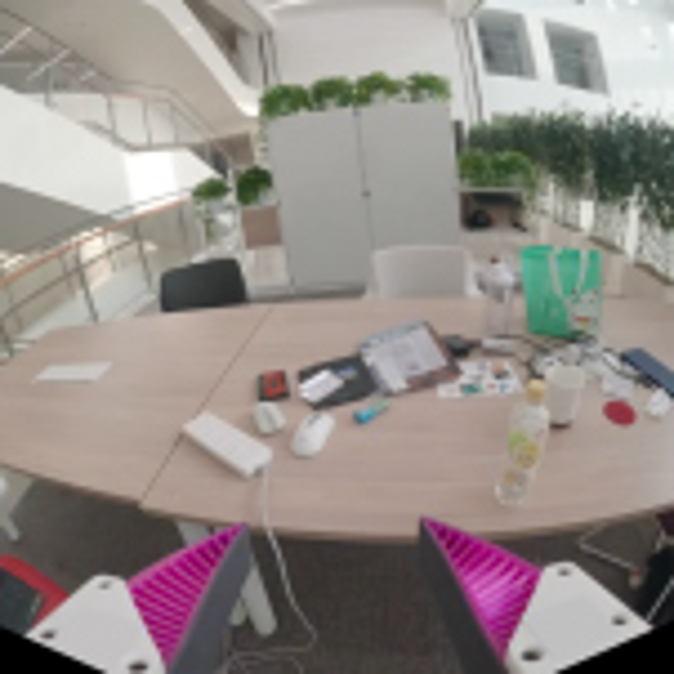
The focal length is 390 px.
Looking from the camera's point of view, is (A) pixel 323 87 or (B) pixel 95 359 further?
(A) pixel 323 87

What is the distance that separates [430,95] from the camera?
285.9 centimetres

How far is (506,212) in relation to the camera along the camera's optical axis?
318.8 centimetres

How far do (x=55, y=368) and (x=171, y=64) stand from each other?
20.415ft

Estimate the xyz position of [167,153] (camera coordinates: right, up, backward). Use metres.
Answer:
(-2.370, 2.671, -4.746)

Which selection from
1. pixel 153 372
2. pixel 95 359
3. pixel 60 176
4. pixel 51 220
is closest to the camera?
pixel 153 372

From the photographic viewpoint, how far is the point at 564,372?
0.71 meters

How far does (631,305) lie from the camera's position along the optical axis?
1212 mm

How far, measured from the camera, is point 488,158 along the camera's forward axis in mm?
2960

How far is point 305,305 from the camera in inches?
57.86

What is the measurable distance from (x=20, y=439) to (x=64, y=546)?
73.5 cm

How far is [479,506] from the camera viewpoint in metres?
0.56

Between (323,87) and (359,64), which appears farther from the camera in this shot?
(359,64)

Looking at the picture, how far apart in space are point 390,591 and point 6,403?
5.144 ft

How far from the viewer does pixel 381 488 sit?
638 millimetres

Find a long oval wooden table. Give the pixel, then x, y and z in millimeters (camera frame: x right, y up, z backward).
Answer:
(145, 408), at (-513, -181, -944)

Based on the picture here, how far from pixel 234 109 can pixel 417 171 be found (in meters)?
5.82

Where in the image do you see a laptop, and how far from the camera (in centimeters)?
(403, 354), 100.0 centimeters

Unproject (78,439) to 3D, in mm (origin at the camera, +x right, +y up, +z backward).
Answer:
(-686, -253, -841)
